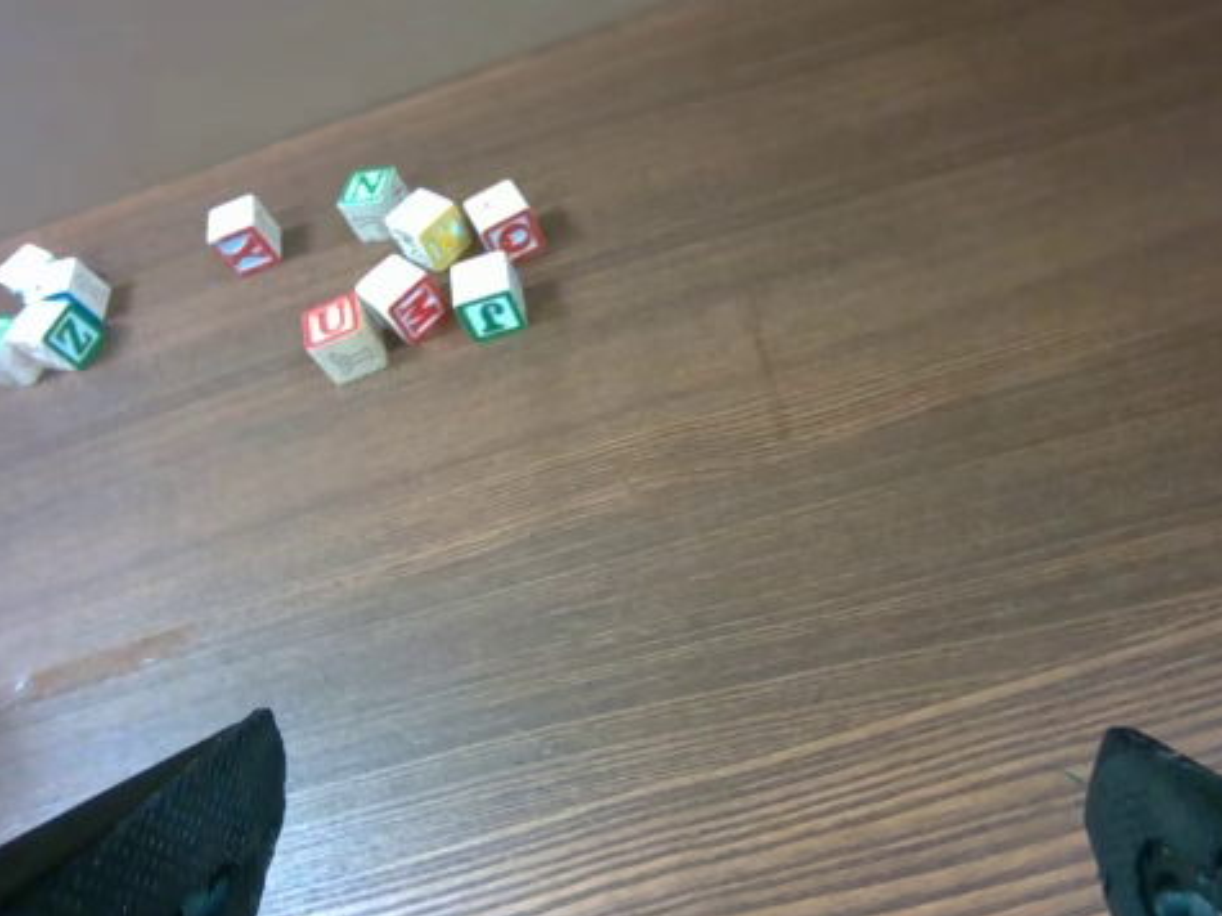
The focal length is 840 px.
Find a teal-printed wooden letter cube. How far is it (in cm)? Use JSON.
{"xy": [492, 310], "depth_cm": 42.5}
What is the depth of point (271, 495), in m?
0.413
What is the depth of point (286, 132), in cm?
58.4
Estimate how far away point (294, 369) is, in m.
0.457
